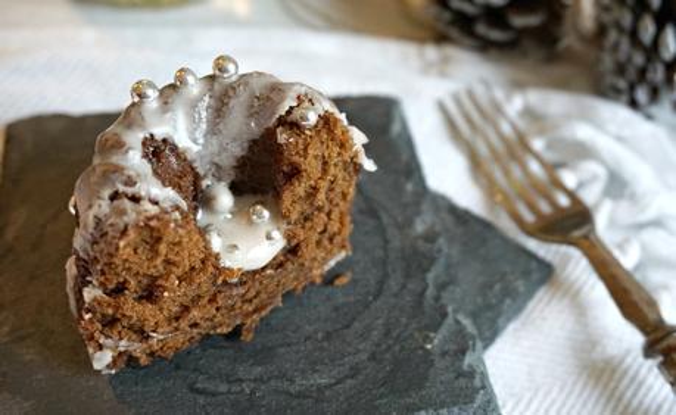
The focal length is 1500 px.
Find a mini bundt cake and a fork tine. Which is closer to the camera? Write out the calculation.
Mini bundt cake: pixel (208, 209), depth ≈ 36.2 cm
Fork tine: pixel (482, 167), depth ≈ 45.4 cm
Comparison: 36.2 < 45.4
Closer: mini bundt cake
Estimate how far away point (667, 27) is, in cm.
44.5
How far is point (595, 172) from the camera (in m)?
0.450
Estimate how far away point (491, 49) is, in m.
0.513
